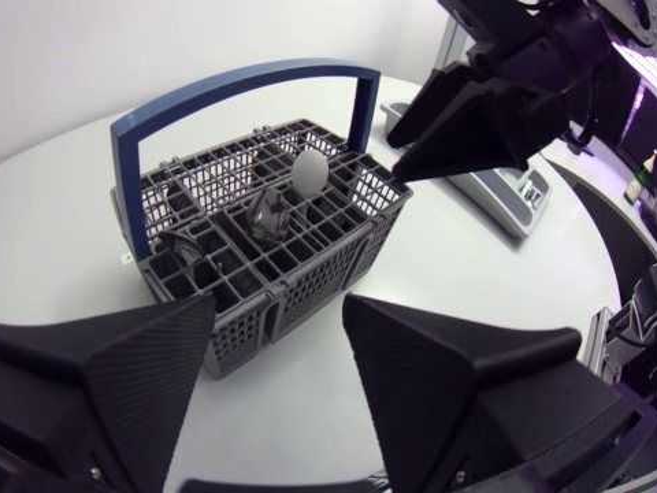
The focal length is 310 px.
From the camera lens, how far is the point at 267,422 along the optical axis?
0.230 metres

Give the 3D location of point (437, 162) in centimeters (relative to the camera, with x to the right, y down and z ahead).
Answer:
(6.6, -4.8, 17.2)

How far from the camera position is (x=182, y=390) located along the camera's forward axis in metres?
0.074

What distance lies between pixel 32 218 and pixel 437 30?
147.9cm

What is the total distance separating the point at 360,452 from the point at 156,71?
702 millimetres

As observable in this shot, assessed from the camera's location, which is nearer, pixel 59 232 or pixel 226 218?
pixel 226 218

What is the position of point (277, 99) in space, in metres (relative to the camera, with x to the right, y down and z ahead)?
(-0.101, -0.311, 0.597)

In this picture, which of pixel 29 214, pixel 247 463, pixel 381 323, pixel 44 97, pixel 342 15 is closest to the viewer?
pixel 381 323

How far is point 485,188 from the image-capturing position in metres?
0.457

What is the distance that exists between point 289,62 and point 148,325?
0.169 metres

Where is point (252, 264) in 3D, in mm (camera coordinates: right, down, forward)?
(-46, 12, 184)

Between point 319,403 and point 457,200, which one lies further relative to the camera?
point 457,200

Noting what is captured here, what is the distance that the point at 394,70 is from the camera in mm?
1051

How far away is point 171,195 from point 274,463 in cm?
23.3

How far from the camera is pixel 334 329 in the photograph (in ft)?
0.989

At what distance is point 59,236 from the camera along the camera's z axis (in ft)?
0.917

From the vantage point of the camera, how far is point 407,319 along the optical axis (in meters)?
0.072

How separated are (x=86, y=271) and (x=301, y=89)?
0.594 metres

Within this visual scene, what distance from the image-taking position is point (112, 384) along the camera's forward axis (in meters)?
0.043

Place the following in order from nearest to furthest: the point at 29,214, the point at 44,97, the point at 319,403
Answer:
the point at 319,403 < the point at 29,214 < the point at 44,97

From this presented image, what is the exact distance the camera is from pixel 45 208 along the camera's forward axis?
0.295 m

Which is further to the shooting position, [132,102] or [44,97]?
[132,102]

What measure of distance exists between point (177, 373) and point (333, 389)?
219 millimetres
